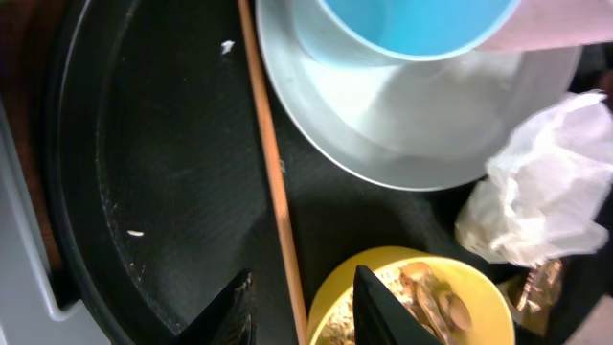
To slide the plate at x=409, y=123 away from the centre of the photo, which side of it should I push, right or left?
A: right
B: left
B
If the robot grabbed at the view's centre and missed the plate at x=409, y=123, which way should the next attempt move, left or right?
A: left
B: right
B
